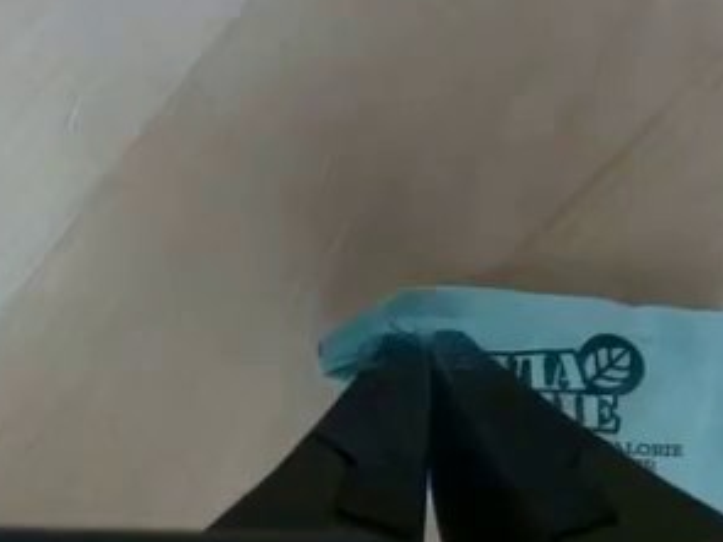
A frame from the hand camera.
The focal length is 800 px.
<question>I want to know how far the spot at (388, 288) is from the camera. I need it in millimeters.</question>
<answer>Roughly 104 millimeters.</answer>
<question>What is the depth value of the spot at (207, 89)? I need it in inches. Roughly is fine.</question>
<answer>Roughly 4 inches.</answer>
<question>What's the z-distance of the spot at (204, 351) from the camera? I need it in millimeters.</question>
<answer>Roughly 110 millimeters.</answer>
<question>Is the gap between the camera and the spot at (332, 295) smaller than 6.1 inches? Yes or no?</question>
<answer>Yes.</answer>
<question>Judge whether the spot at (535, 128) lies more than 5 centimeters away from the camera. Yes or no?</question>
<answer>Yes.</answer>
